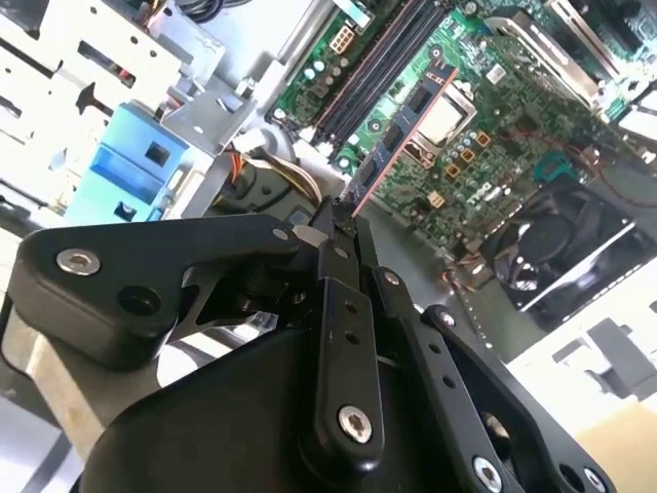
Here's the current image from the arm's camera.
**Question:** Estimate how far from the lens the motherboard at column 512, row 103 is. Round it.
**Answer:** 14 in

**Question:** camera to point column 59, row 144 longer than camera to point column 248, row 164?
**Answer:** No

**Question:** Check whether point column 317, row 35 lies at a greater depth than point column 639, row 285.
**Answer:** Yes

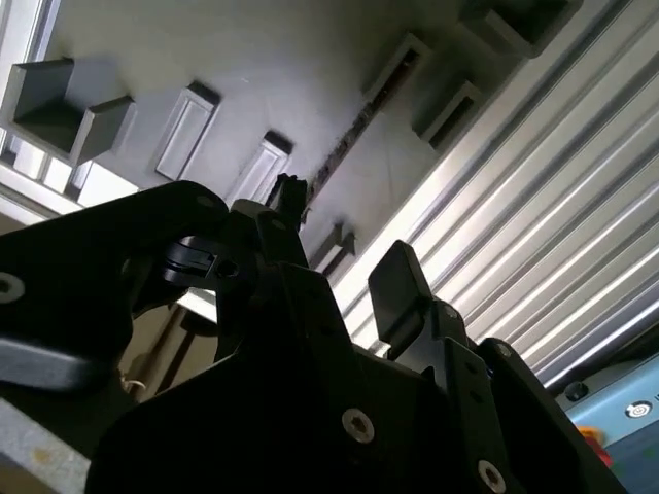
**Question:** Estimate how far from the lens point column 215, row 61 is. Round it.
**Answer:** 8 in

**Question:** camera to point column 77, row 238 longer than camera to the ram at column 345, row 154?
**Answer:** No

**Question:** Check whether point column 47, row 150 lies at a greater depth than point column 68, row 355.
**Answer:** Yes

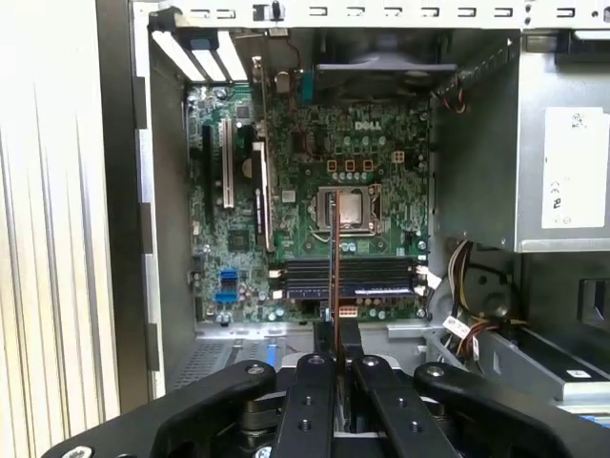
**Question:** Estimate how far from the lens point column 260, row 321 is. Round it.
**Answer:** 16 in

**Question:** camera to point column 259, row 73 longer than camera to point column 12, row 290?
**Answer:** No

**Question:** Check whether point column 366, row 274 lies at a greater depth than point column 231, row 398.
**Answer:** Yes

